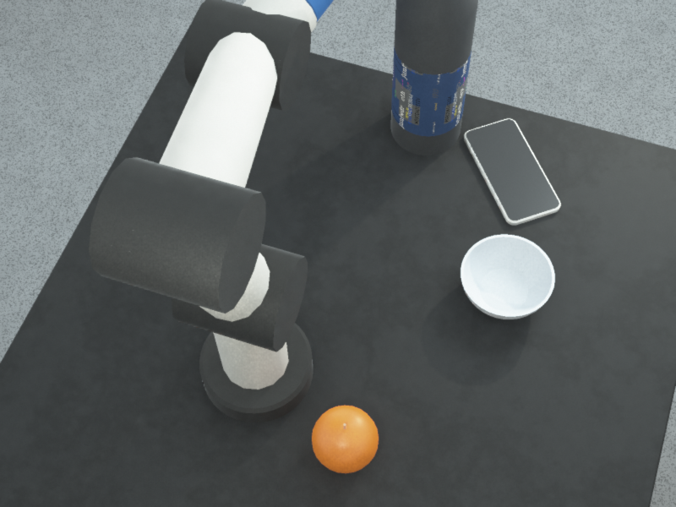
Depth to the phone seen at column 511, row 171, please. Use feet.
4.2 feet

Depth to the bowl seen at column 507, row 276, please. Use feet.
4.0 feet

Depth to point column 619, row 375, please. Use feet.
3.8 feet

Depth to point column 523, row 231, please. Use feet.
4.1 feet

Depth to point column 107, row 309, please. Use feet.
4.0 feet

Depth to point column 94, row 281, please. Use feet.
4.0 feet

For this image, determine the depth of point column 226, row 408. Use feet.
3.7 feet

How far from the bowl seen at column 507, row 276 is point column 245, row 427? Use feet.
1.1 feet

